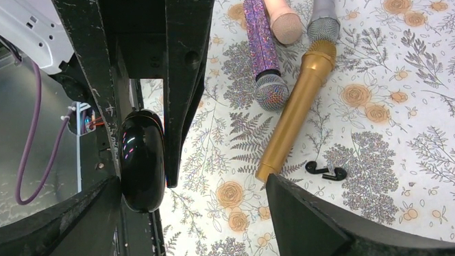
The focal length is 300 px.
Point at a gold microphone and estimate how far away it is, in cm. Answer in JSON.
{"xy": [318, 59], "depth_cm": 43.3}
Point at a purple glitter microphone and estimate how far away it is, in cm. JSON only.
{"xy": [272, 91], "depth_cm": 43.1}
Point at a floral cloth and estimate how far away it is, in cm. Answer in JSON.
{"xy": [391, 128], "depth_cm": 40.3}
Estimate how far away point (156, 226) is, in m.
0.46
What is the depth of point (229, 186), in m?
0.44
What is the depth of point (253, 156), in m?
0.45
